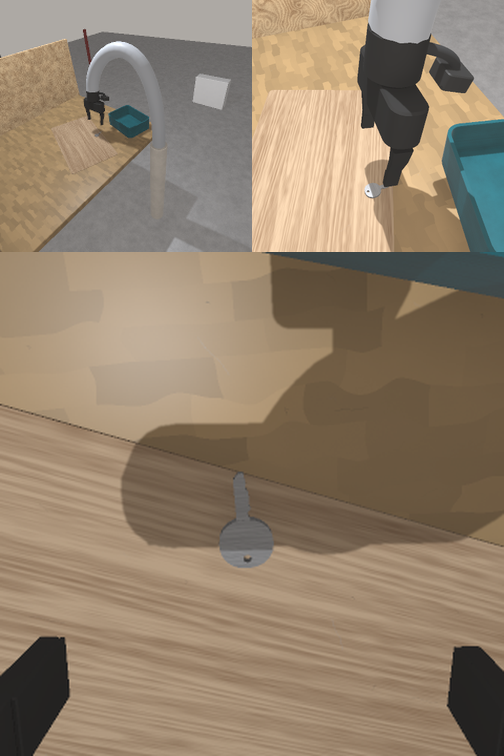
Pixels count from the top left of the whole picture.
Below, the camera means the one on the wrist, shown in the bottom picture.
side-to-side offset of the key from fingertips 0.2 inches to the left.
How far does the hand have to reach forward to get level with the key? 3.4 inches.
